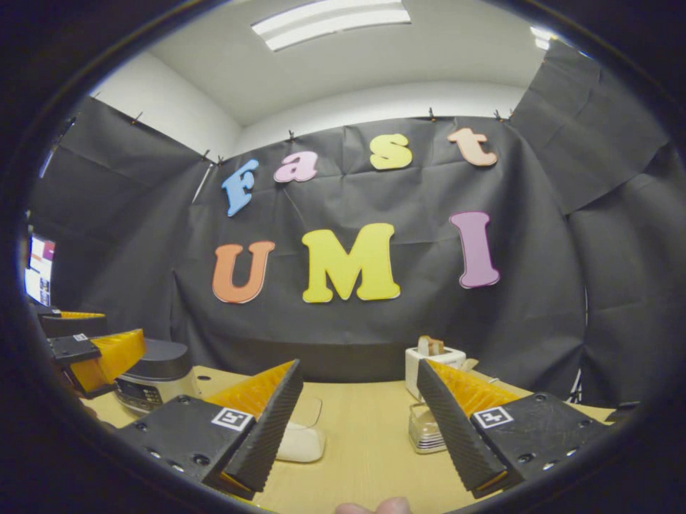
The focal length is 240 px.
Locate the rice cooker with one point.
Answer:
(155, 368)

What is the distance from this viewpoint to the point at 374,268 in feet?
2.68

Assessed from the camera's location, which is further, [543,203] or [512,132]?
[512,132]

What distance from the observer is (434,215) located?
837 millimetres

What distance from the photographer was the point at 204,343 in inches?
35.46

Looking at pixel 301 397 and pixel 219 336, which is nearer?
pixel 301 397

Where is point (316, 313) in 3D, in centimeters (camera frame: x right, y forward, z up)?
(-9.4, 81.8, -22.5)

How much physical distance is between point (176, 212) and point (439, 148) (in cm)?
144.6

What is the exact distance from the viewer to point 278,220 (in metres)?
1.03

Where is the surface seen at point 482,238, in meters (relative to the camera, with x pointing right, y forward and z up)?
(0.502, 0.742, 0.087)

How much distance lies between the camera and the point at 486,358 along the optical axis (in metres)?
0.66

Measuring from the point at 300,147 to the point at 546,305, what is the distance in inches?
57.42

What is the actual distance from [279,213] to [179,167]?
865 millimetres

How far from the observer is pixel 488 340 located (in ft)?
2.19

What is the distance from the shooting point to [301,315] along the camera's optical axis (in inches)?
32.57

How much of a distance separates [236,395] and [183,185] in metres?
1.52

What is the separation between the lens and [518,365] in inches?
22.68

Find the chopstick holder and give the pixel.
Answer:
(424, 427)

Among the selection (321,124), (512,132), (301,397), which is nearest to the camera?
(301,397)
